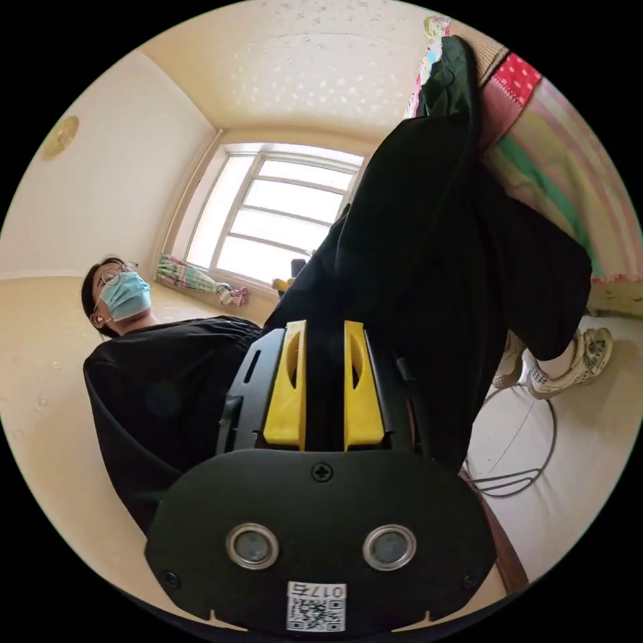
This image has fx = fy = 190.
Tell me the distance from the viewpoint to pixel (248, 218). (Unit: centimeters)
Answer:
209.8 cm from the camera.
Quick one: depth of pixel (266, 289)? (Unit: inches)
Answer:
81.5 in.
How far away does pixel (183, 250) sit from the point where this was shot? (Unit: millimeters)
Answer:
It's 2219 mm away.
